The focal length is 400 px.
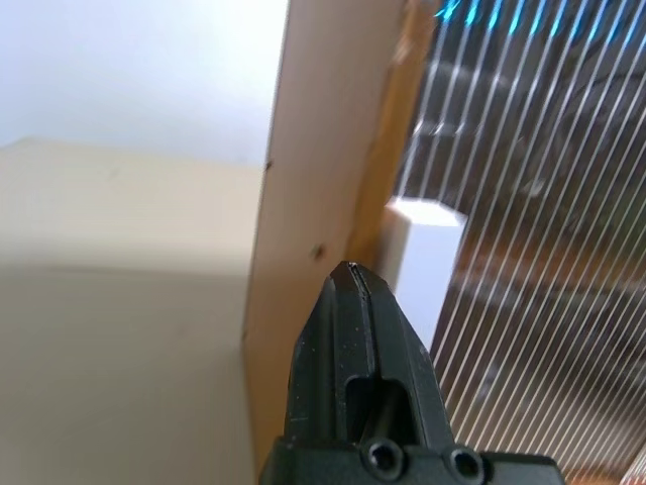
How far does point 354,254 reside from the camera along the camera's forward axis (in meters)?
0.108

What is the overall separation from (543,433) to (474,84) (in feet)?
0.555

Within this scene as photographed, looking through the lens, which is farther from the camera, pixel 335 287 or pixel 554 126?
pixel 554 126

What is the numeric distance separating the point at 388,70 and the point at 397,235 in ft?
0.132

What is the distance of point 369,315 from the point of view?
0.261 feet

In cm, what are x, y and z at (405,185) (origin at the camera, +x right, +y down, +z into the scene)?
(2.5, -1.8, 11.9)

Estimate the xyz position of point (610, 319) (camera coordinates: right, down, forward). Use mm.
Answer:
(126, 33, 173)

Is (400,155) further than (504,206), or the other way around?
(504,206)

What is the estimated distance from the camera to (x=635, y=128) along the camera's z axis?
5.23 inches

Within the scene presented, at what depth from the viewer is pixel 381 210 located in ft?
0.344

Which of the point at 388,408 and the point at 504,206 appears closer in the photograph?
the point at 388,408

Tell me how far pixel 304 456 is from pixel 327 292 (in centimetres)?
3.9

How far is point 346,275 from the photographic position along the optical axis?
0.303ft

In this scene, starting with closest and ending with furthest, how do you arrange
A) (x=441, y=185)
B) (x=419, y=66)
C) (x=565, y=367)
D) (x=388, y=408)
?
(x=388, y=408)
(x=419, y=66)
(x=441, y=185)
(x=565, y=367)

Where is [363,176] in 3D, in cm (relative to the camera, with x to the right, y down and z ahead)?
(1.0, -1.7, 10.1)

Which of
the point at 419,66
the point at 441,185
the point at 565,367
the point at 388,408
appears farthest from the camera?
the point at 565,367

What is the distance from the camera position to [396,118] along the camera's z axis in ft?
0.314

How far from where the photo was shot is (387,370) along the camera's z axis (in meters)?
0.068

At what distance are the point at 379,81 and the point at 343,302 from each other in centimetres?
5.4

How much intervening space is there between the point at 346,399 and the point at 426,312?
0.052 metres

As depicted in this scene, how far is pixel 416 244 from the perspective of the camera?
4.02 inches

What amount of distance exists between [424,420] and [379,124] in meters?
0.066

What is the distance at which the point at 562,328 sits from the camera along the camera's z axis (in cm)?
16.6
